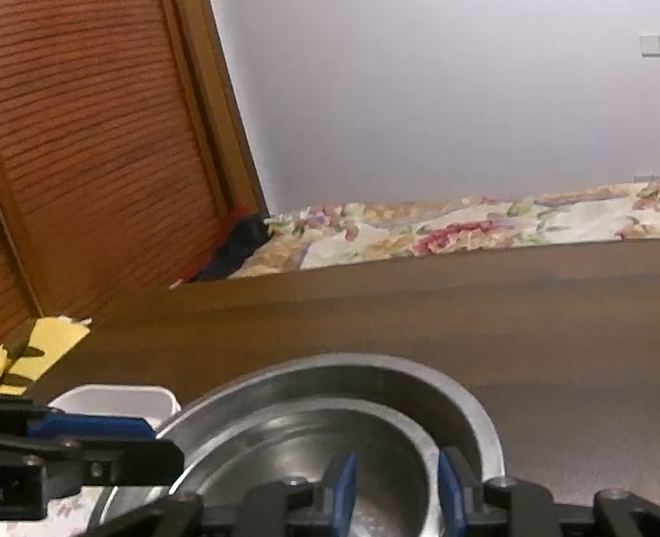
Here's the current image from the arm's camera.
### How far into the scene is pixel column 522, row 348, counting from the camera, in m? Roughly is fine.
0.31 m

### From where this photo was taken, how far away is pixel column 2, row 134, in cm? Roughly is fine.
90 cm

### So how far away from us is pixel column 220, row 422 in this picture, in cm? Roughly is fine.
21 cm

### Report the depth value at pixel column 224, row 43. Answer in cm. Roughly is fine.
240 cm

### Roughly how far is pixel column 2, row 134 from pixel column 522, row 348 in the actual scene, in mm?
1075 mm

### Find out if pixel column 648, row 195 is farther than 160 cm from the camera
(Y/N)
N

